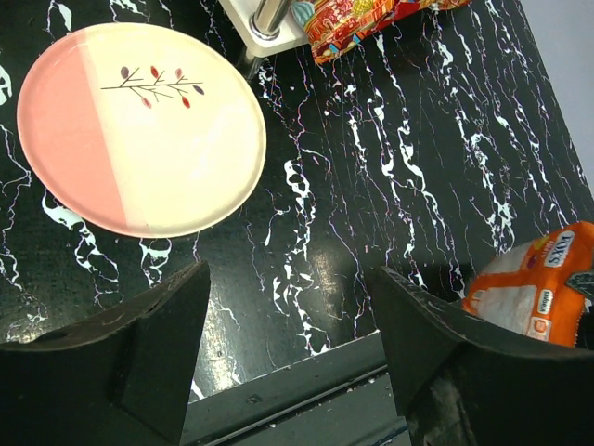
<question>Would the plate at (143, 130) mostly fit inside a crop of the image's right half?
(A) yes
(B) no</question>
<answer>B</answer>
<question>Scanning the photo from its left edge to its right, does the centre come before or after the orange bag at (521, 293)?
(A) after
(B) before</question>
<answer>B</answer>
